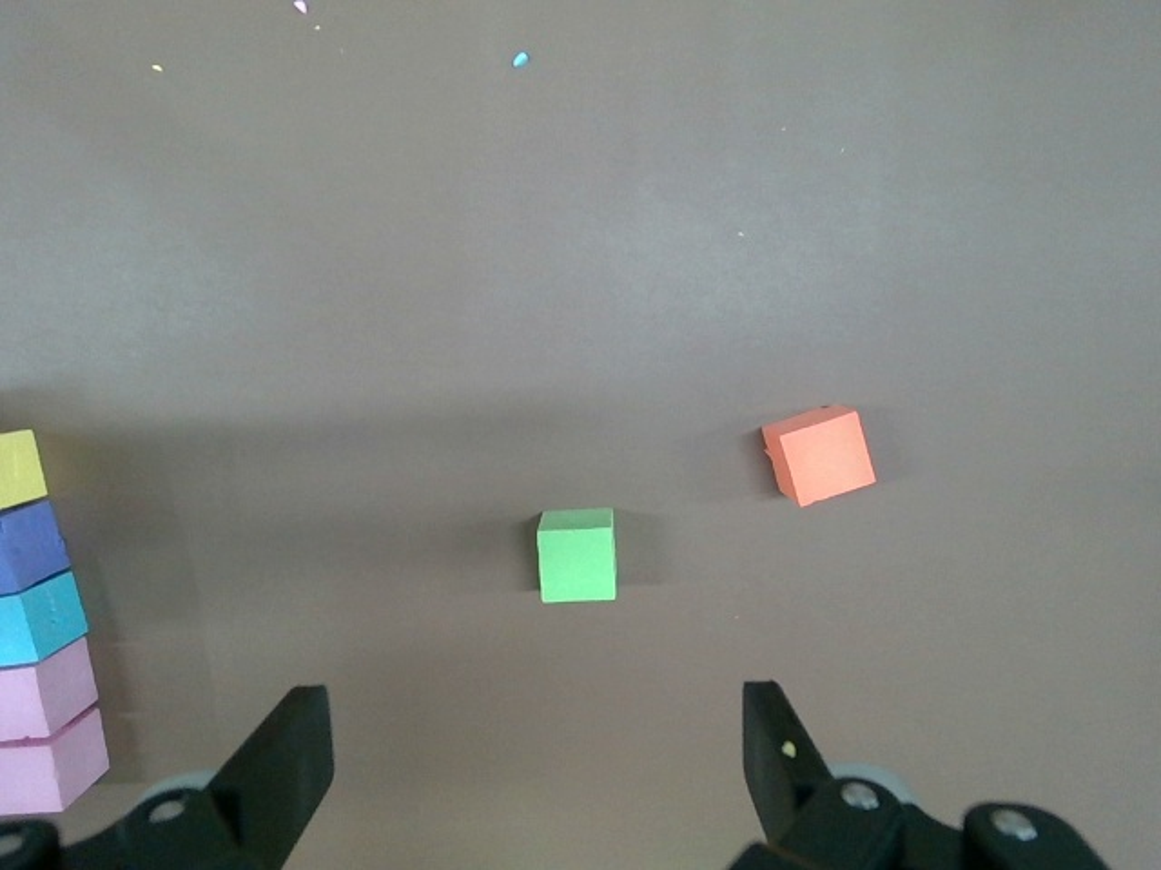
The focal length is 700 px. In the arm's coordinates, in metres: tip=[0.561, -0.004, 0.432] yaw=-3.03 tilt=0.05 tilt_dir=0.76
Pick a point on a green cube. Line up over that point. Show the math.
Green cube: at (574, 539)
Going straight down, the gripper lands at: (588, 432)
Gap right in the picture ≈ -0.012 m
Gap up in the picture ≈ -0.076 m
Picture right, in the arm's axes = (cos(yaw), sin(yaw)) = (cos(-3.03), sin(-3.03)) = (-0.994, -0.111)
Picture up, in the arm's axes = (-sin(yaw), cos(yaw)) = (0.111, -0.994)
Move = gap right × picture right + gap up × picture up = -0.012 × (-0.994, -0.111) + (-0.076) × (0.111, -0.994) = (0.003, 0.077) m
Target = tip + move = (0.561, -0.004) + (0.003, 0.077) = (0.564, 0.073) m
Distance to move = √(0.003² + 0.077²) = 0.077 m
Lined up before moving (within 0.02 m)? 0.077 ≥ 0.02, so no
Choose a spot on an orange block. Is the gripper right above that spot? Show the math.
Orange block: at (817, 448)
Going straight down, the gripper lands at: (588, 432)
Gap right in the picture ≈ 0.175 m
Gap up in the picture ≈ -0.006 m
Picture right, in the arm's axes = (cos(yaw), sin(yaw)) = (cos(-3.03), sin(-3.03)) = (-0.994, -0.111)
Picture up, in the arm's axes = (-sin(yaw), cos(yaw)) = (0.111, -0.994)
Move = gap right × picture right + gap up × picture up = 0.175 × (-0.994, -0.111) + (-0.006) × (0.111, -0.994) = (-0.175, -0.013) m
Target = tip + move = (0.561, -0.004) + (-0.175, -0.013) = (0.386, -0.017) m
Distance to move = √((-0.175)² + (-0.013)²) = 0.175 m
Lined up (within 0.02 m)? 0.175 ≥ 0.02, so no
